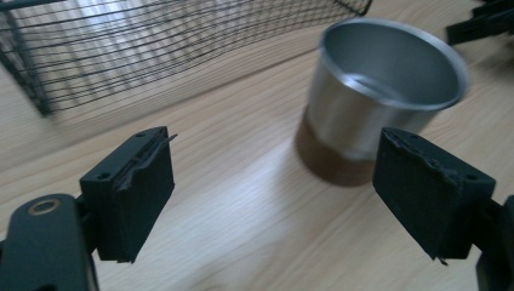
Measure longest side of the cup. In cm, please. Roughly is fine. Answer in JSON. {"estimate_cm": 10}
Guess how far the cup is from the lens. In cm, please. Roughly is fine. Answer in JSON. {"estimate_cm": 12}
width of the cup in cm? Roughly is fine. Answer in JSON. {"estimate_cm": 6}
